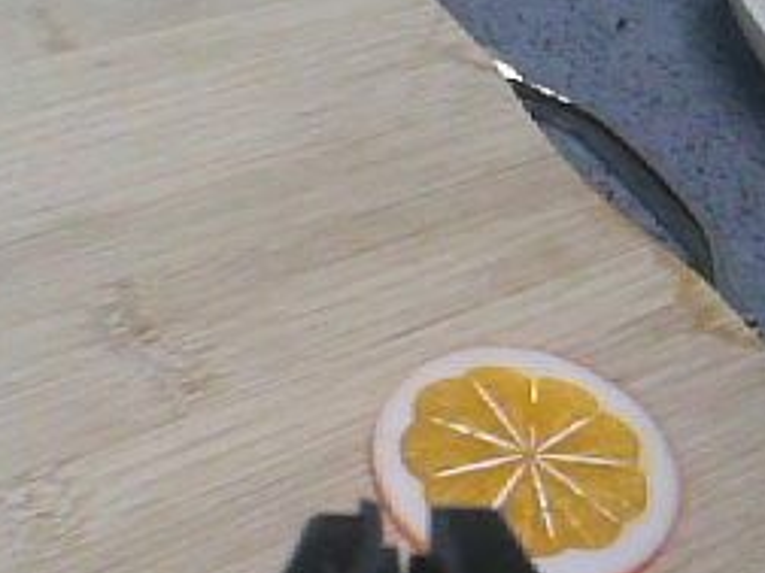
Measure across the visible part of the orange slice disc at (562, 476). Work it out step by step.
Real span ≈ 5.9 cm
Opposite edges: (381, 418), (676, 513)
Span in pixels = sqrt((676 - 381)^2 + (513 - 418)^2) = 310 px
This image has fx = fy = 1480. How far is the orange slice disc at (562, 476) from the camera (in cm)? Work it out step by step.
Distance = focal length * real span / span in pixels = 1480 * 5.9 / 310 = 28.2 cm
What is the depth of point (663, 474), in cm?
28.7
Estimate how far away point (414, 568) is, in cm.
12.2
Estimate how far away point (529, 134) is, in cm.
36.0
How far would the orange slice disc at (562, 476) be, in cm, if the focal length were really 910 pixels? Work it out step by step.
Distance = focal length * real span / span in pixels = 910 * 5.9 / 310 = 17.3 cm
